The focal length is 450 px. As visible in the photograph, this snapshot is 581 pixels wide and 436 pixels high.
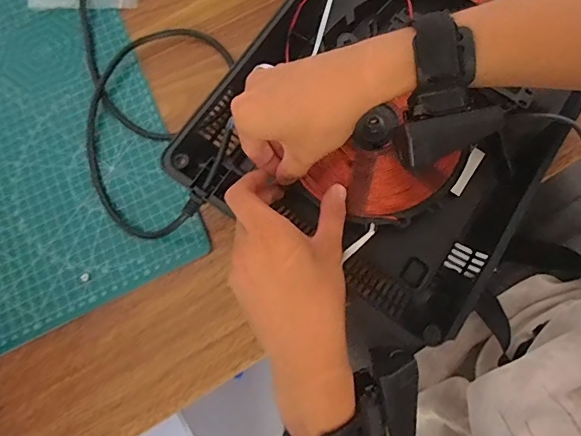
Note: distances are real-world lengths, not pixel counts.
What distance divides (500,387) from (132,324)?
30.7cm

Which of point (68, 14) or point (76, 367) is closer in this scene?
point (76, 367)

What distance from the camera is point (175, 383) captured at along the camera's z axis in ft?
1.370

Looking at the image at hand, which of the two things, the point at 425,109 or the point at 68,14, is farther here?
the point at 68,14

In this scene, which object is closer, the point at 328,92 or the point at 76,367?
the point at 328,92

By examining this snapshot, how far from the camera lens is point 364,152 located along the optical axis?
357mm

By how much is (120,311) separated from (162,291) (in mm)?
38

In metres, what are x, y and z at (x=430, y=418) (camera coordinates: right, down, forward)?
(0.148, 0.202, 0.474)

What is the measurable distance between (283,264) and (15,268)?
0.928ft

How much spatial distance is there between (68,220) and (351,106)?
12.17 inches

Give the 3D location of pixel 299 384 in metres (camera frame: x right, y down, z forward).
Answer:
(0.009, 0.097, 0.288)

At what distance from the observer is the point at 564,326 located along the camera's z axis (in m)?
0.375

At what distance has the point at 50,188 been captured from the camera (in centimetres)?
46.2

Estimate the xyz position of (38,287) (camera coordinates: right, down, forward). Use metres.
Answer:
(-0.213, 0.055, 0.448)

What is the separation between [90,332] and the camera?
435 millimetres

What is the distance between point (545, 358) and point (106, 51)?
491mm

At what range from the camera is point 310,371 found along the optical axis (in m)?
0.286

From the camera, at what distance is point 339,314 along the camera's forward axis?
29.8cm

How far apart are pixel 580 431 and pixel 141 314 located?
34.3 centimetres

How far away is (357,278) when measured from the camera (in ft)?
1.206

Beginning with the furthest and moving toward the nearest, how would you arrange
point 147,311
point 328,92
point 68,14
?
point 68,14 > point 147,311 > point 328,92

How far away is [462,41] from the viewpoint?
0.232m

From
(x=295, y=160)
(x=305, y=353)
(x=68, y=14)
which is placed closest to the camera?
(x=305, y=353)
